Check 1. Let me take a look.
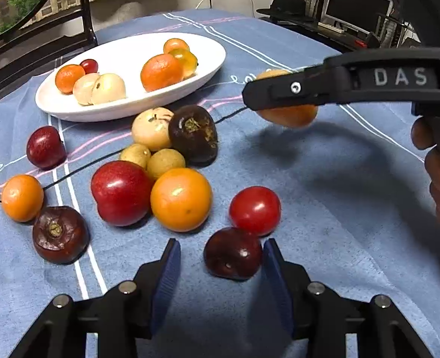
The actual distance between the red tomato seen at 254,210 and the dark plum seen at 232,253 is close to 3.1 cm.
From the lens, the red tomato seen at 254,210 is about 13.0 cm away.
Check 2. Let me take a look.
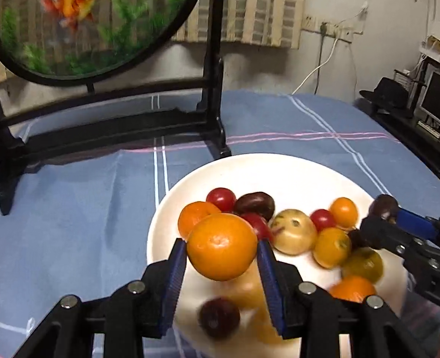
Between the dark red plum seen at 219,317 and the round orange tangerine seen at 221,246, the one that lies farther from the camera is the dark red plum.
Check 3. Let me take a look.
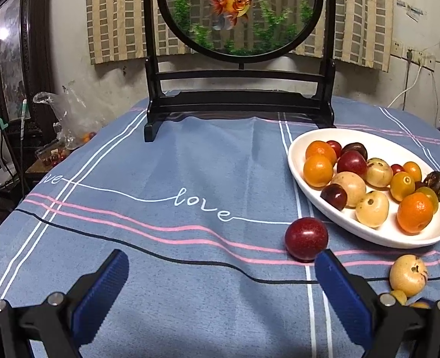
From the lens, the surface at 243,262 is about 19.4 cm away.
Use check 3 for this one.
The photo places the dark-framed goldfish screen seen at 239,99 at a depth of 43.4 cm.
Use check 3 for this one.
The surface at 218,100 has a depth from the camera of 43.7 cm.
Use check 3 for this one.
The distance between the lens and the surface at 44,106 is 97.4 cm.
